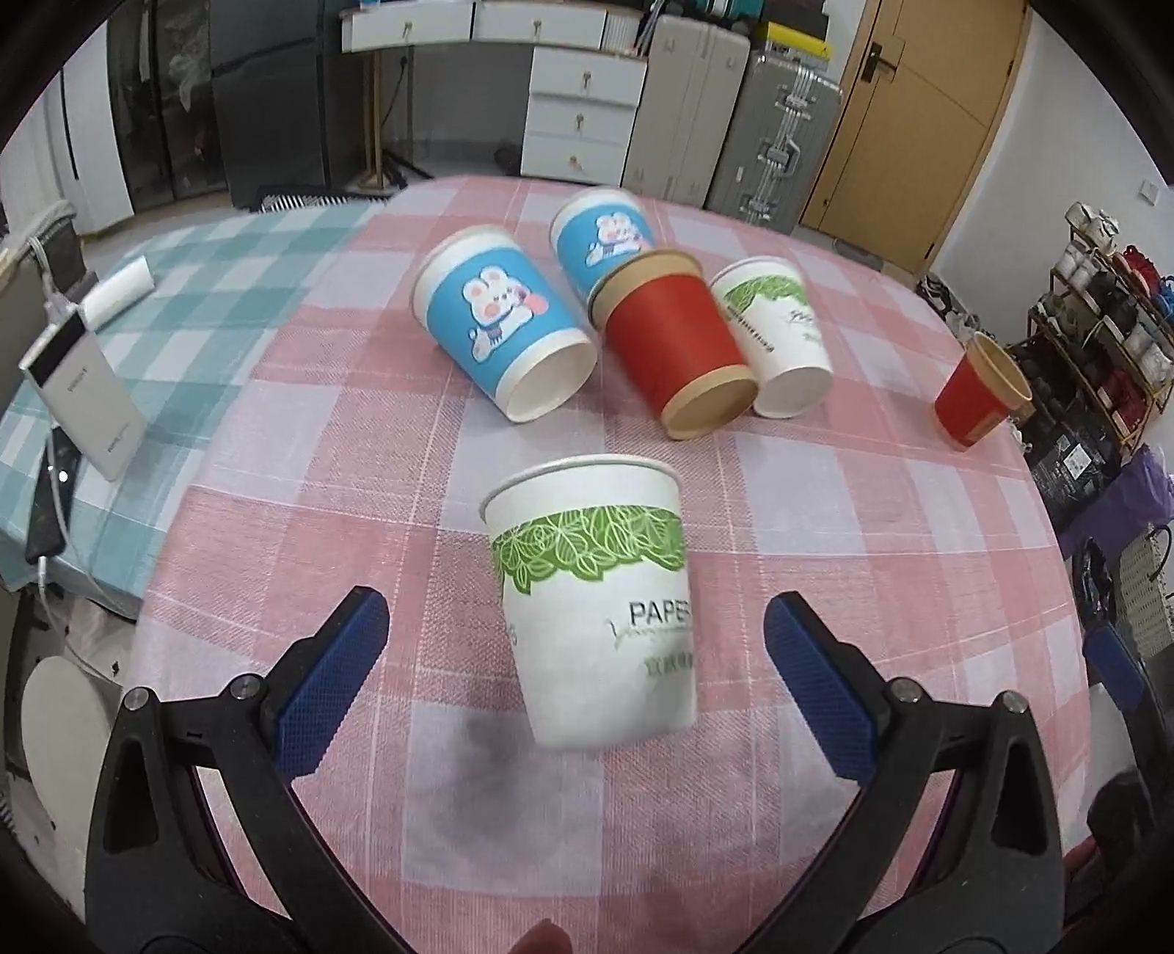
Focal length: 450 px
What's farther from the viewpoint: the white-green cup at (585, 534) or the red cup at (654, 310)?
the red cup
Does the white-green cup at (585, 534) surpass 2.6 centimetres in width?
yes
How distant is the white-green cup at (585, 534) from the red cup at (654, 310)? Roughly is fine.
0.14 metres
